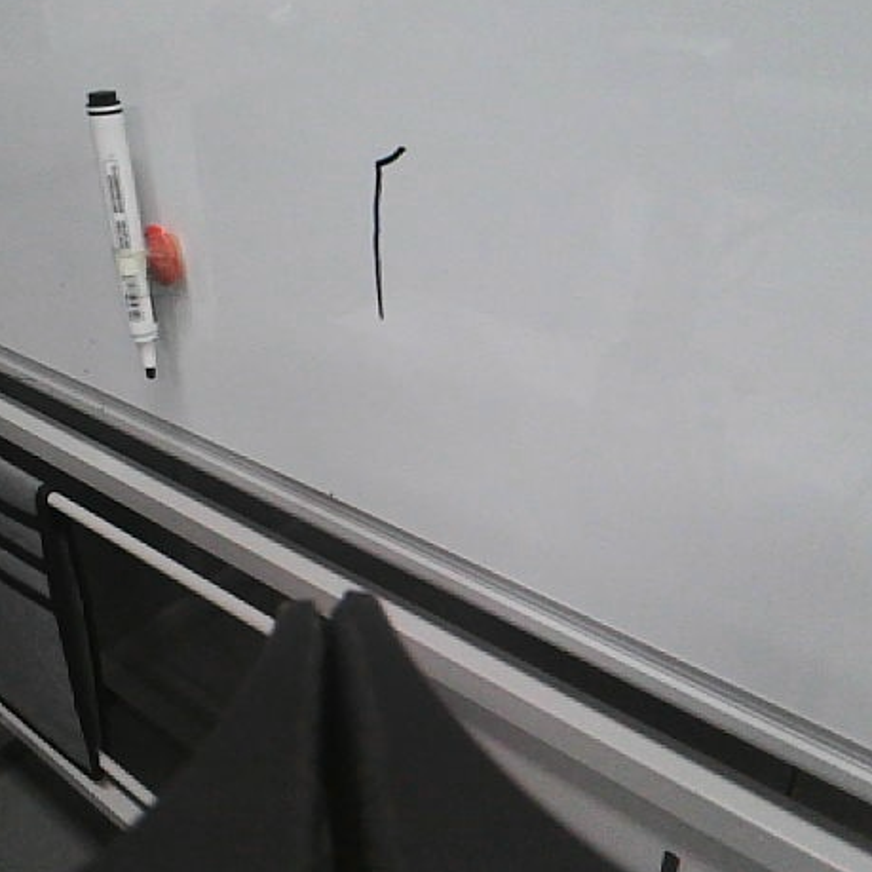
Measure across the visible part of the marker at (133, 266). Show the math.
True span ~ 13.6 cm
Endpoints: (102, 92), (153, 376)
Span in the image = sqrt((153 - 102)**2 + (376 - 92)**2) = 289 px
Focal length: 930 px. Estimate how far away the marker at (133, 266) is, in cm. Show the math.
Distance from the camera = focal length * true span / span in the image = 930 * 13.6 / 289 = 43.8 cm
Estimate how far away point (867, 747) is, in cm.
30.6
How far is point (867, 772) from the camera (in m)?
0.307
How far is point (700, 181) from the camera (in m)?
0.271
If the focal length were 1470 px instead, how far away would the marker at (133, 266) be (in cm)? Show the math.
Distance from the camera = focal length * true span / span in the image = 1470 * 13.6 / 289 = 69.2 cm
